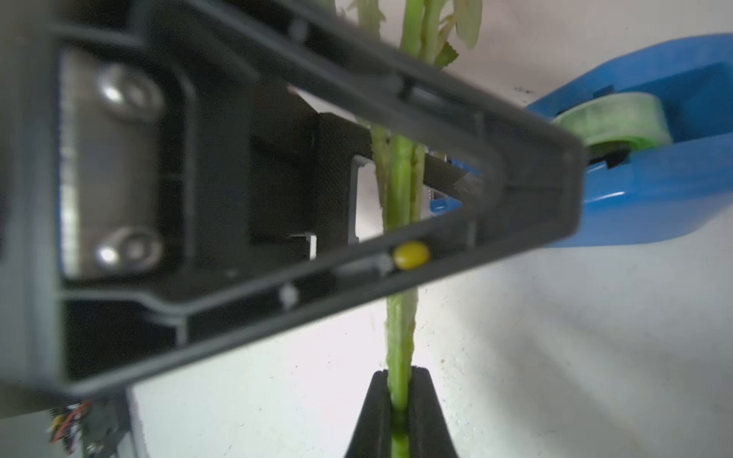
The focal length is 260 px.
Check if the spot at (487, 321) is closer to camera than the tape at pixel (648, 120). No
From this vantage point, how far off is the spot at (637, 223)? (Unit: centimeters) About 9.8 cm
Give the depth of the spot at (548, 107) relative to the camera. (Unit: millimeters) About 112 mm
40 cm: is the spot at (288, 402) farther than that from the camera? No
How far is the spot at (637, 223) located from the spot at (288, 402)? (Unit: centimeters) About 21.2 cm
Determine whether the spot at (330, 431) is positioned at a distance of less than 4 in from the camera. No
